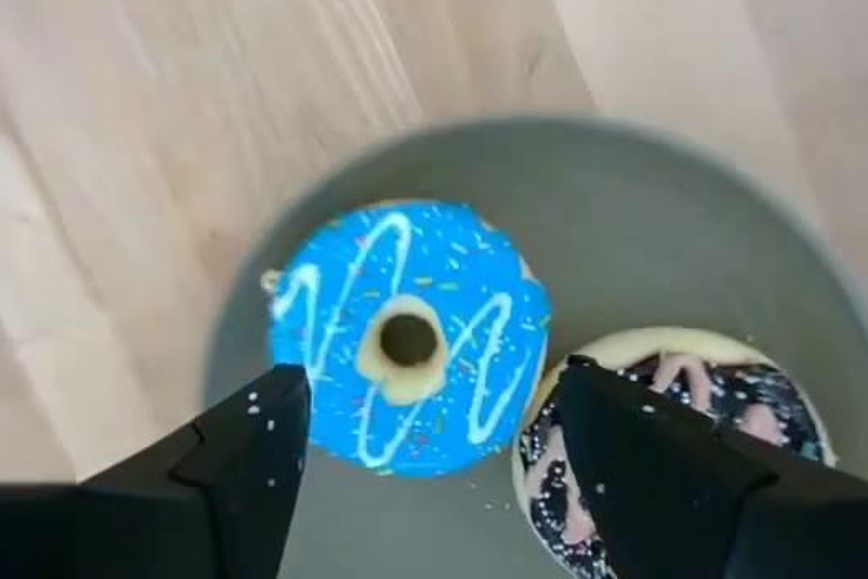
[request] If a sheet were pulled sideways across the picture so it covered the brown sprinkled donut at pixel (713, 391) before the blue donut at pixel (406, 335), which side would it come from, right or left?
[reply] Right
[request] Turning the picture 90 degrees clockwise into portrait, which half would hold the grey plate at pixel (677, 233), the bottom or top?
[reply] Bottom
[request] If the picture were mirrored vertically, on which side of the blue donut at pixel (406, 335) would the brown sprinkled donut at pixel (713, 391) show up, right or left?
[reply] Right
